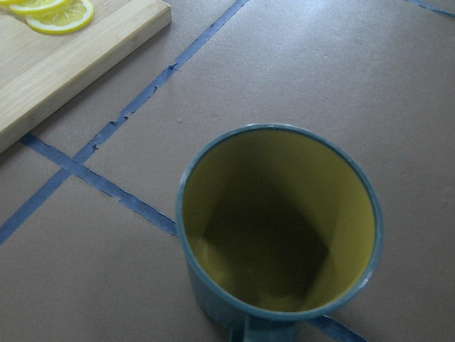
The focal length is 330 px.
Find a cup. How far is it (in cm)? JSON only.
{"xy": [280, 219], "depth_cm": 21.1}
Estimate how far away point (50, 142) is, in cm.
25.0
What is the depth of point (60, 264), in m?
0.20
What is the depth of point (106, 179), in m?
0.24
